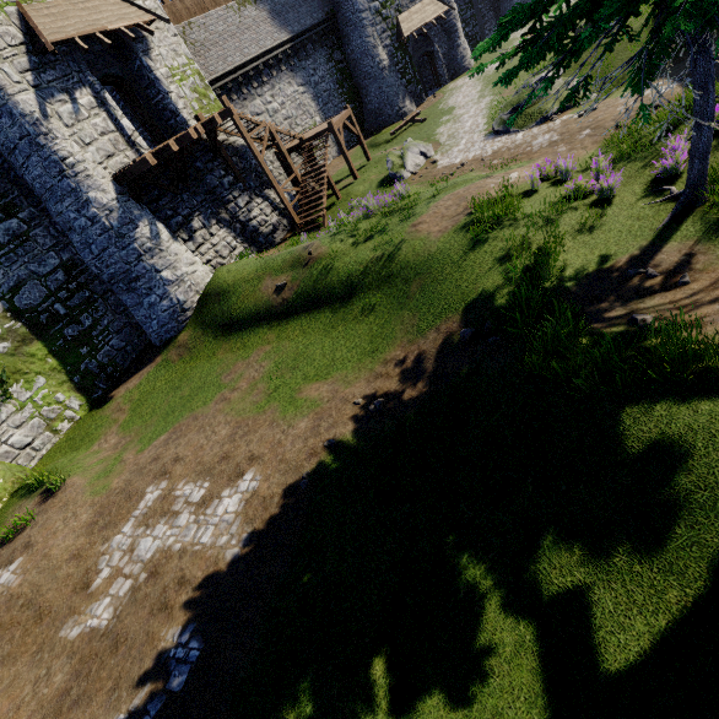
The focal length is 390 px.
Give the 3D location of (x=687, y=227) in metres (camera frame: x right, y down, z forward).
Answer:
(6.28, -2.52, 7.44)

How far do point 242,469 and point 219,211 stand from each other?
14.7 meters

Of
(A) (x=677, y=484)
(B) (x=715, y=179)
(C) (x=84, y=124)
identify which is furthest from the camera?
(C) (x=84, y=124)

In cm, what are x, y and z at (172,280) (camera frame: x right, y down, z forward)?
(-743, -313, 1591)

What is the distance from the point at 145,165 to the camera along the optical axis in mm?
14080

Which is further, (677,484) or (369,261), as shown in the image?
(369,261)

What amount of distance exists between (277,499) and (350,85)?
33.7m

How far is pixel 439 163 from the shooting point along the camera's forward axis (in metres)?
19.6

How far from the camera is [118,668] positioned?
21.3 ft

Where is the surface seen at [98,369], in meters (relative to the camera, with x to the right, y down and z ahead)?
(-10.63, 0.44, 16.28)

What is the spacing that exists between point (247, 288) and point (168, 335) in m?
4.06

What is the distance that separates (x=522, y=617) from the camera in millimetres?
4589

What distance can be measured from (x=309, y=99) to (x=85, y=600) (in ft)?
101

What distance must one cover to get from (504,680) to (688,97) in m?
13.8

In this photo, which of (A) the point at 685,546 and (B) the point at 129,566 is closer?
(A) the point at 685,546

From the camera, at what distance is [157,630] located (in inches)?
264

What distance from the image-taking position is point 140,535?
29.3ft

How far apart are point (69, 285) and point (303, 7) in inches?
967

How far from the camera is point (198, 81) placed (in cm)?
1931

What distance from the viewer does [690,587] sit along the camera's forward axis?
383cm

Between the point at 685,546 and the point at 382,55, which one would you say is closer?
the point at 685,546

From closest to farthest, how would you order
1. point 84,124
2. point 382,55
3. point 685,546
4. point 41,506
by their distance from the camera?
point 685,546
point 41,506
point 84,124
point 382,55

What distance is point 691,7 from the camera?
4455 millimetres
